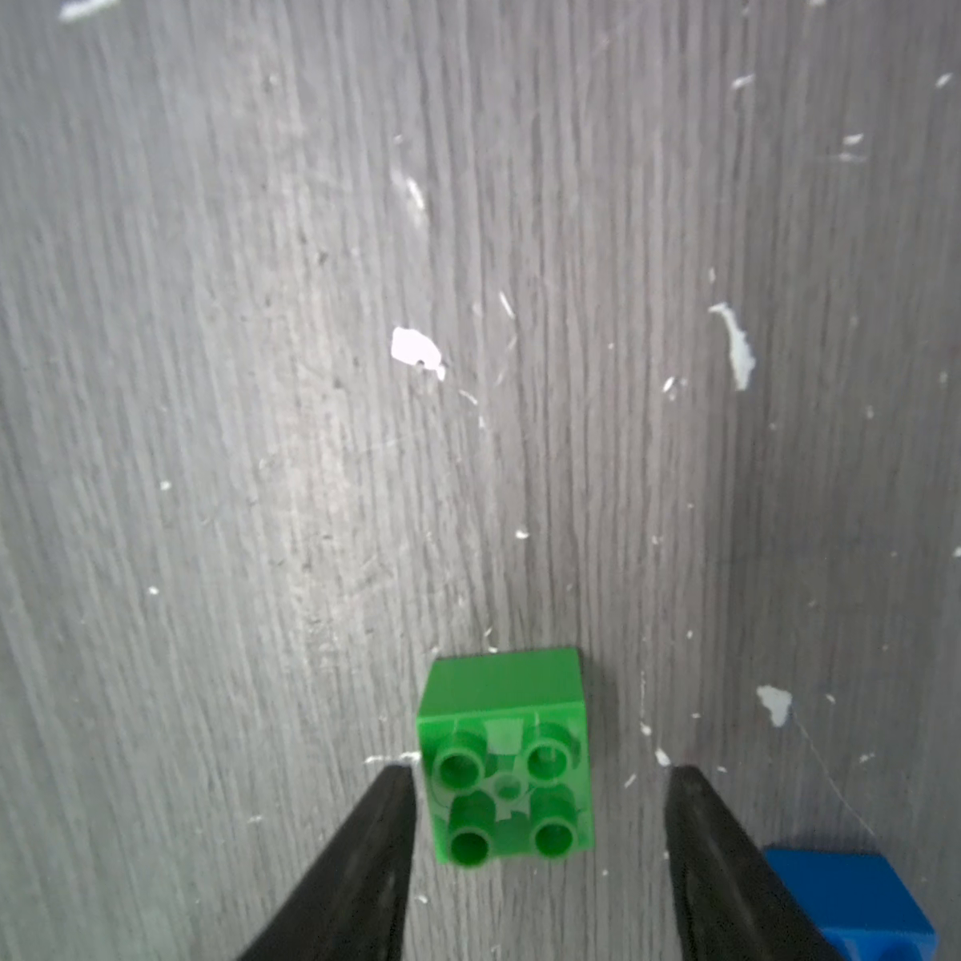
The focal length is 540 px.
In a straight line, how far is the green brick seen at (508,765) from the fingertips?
11 millimetres
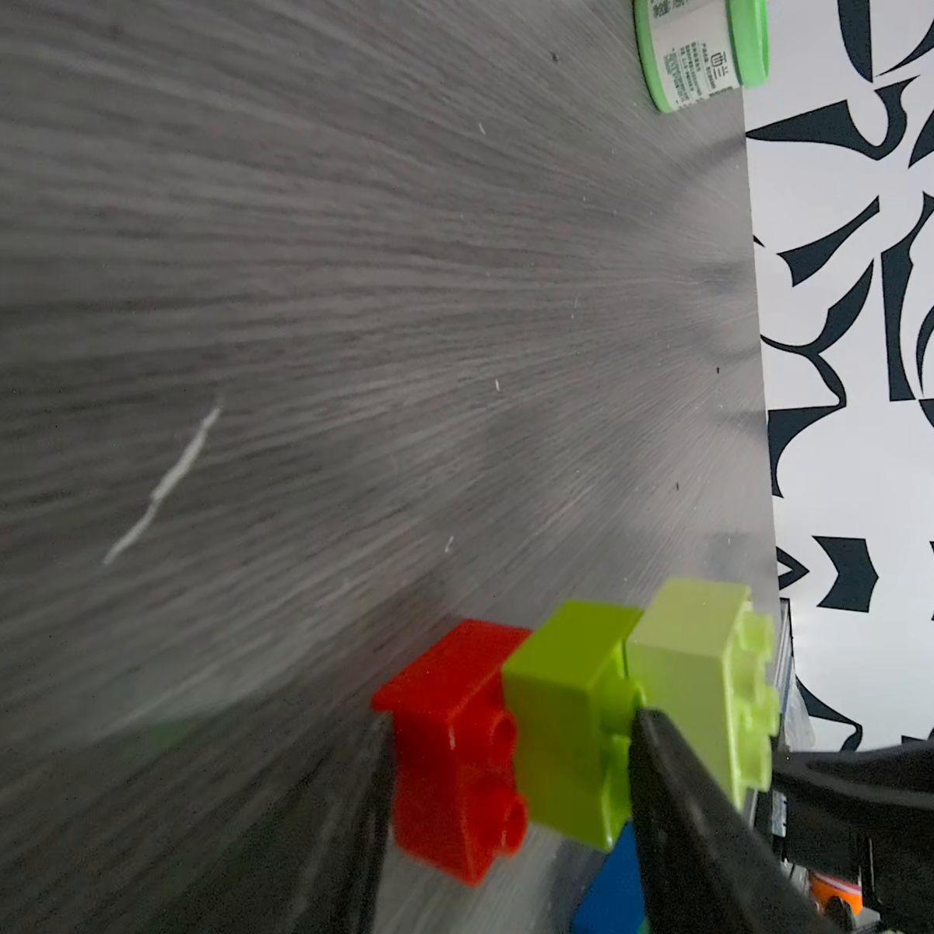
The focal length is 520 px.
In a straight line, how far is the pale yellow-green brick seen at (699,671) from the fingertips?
39 millimetres
